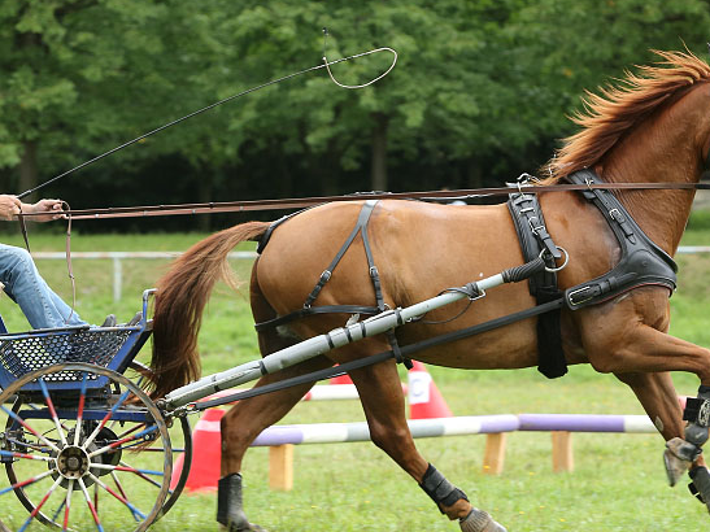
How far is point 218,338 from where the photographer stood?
33887 millimetres

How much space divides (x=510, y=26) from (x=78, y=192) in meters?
19.1

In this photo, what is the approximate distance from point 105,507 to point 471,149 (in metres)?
40.7

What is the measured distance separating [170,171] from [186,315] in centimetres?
5399

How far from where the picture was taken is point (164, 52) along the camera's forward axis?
50.3m

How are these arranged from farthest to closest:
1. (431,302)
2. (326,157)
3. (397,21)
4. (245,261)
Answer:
(326,157), (397,21), (245,261), (431,302)

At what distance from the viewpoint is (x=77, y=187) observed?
66.2m

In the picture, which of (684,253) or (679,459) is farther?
(684,253)

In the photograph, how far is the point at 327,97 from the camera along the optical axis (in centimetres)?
4716

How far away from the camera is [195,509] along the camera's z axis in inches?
614

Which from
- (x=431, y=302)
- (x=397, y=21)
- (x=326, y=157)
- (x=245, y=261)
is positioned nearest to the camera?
(x=431, y=302)

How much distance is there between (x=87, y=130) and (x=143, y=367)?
34.4 meters

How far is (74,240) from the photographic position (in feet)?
162

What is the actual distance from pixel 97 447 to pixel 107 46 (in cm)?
3476

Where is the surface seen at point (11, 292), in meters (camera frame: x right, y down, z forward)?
(-1.65, 0.13, 13.33)

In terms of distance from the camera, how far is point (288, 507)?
15.8 m

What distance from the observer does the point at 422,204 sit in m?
13.8

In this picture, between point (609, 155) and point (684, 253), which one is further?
point (684, 253)

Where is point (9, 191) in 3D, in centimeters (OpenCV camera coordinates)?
(-724, -157, 5814)

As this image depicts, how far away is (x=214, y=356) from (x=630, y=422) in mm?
16269

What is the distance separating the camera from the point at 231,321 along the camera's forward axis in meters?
35.1

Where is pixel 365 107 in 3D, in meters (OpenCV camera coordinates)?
(0.17, -2.64, 46.11)

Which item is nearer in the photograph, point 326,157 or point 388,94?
point 388,94
